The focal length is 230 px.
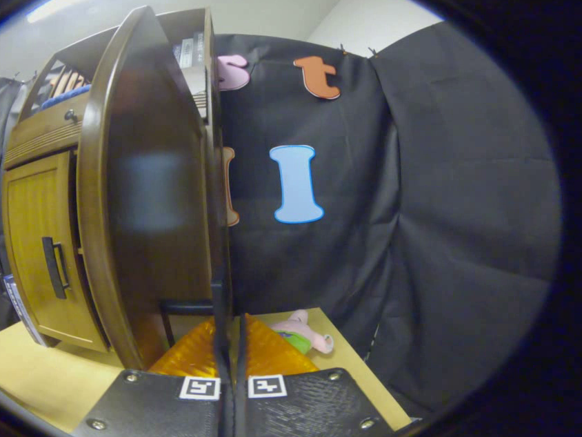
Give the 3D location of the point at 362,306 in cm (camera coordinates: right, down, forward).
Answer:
(35.5, 44.5, 92.5)

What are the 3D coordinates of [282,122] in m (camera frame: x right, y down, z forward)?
(-0.013, -0.406, 0.764)

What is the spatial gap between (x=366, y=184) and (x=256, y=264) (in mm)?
552

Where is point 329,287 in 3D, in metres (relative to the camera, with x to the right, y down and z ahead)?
(0.168, 0.312, 0.859)

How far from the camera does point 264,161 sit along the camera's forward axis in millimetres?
749

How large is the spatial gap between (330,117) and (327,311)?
90.1cm

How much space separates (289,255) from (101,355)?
28.91 inches

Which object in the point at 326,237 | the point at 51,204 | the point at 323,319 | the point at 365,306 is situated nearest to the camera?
the point at 51,204

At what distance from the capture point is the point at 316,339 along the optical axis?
0.486m

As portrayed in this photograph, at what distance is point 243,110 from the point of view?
2.374 feet

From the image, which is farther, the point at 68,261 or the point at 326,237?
the point at 326,237

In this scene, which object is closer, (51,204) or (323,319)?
(51,204)

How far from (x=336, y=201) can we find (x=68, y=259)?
0.830m

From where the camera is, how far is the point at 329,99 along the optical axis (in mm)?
815

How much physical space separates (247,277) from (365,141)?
2.504 ft

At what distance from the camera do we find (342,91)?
83.2 cm

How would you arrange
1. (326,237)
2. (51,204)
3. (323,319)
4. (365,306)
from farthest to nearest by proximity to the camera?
(365,306) → (326,237) → (323,319) → (51,204)

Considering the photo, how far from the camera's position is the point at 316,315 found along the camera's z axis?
2.452 ft

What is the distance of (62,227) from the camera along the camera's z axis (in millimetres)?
245

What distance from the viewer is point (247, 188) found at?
28.97 inches

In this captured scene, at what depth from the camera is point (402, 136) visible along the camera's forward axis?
2.717 feet

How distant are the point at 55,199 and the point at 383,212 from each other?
1.039 m

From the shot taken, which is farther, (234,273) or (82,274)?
(234,273)
